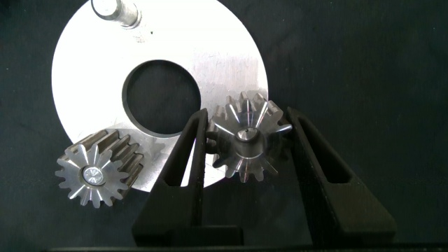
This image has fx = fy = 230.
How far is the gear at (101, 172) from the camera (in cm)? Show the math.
Physical span ≈ 4.1 cm
Edges: (83, 139), (117, 199)
Span in pixels = sqrt((117 - 83)^2 + (199 - 139)^2) = 69 px
Depth = focal length * physical span / span in pixels = 230 * 4.1 / 69 = 13.7 cm
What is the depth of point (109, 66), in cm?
14.4
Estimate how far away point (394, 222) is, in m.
0.063
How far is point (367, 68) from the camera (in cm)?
14.8
